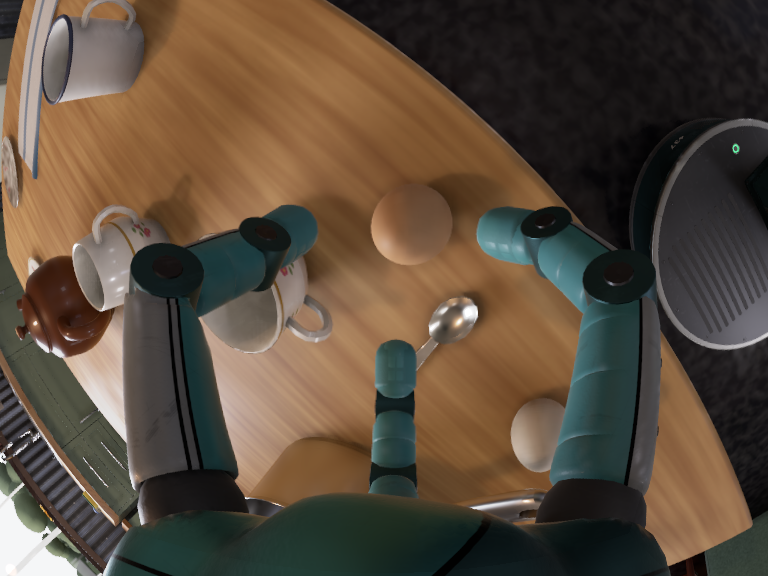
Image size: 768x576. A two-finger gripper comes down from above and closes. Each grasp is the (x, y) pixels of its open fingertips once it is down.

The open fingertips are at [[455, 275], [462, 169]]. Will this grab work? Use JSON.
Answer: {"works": false, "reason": "slips"}

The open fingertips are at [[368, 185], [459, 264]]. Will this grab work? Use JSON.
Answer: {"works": true}

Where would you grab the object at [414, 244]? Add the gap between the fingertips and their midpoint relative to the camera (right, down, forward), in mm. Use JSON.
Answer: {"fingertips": [[379, 174], [455, 265]], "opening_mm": 63, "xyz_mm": [18, -36, 188]}

